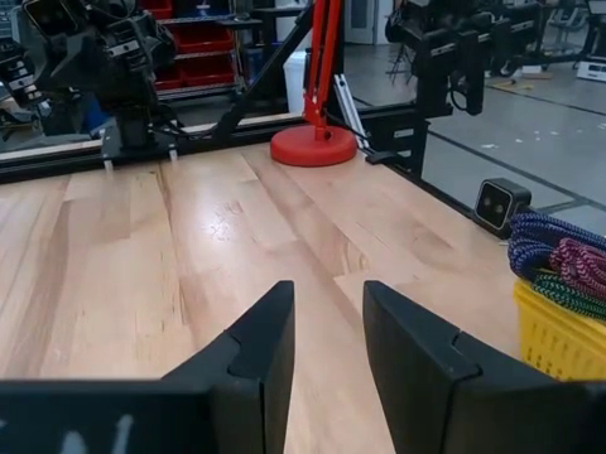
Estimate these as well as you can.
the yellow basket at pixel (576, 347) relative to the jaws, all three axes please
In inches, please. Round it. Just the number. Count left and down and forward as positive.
[-6, 4, 4]
